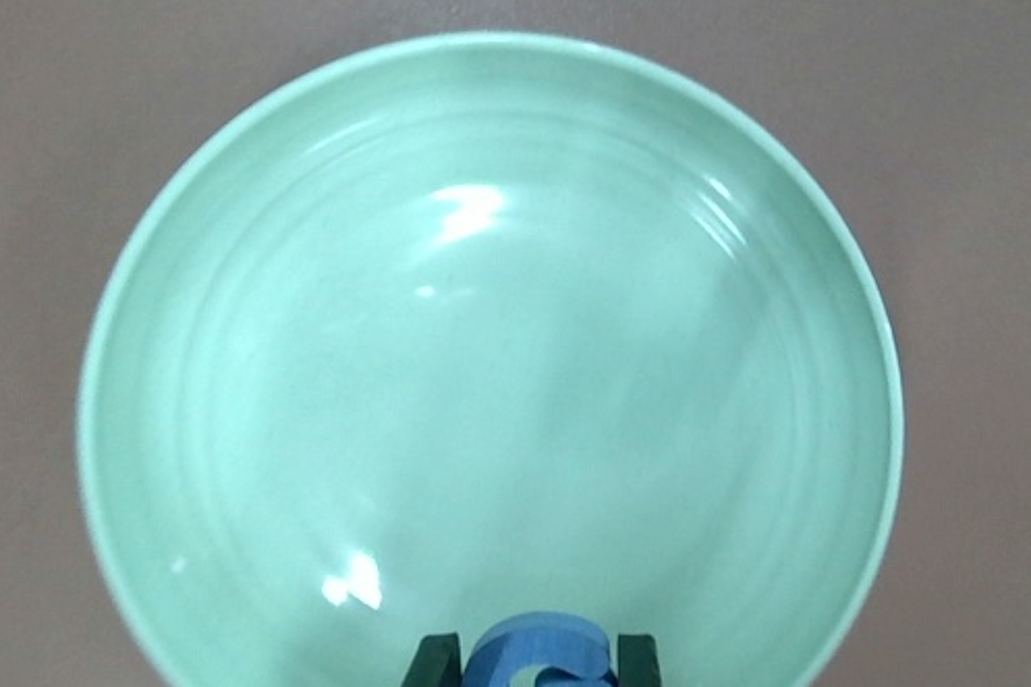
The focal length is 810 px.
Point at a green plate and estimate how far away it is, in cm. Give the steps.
Location: (233, 401)
Endpoints: (80, 420), (897, 367)
Apparent size = sqrt((897 - 80)**2 + (420 - 367)**2) = 819 px
Actual size ~ 19.3 cm
Distance = focal length * actual size / apparent size = 810 * 19.3 / 819 = 19.1 cm
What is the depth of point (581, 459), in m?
0.219
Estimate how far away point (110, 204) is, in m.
0.200
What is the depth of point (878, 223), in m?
0.216
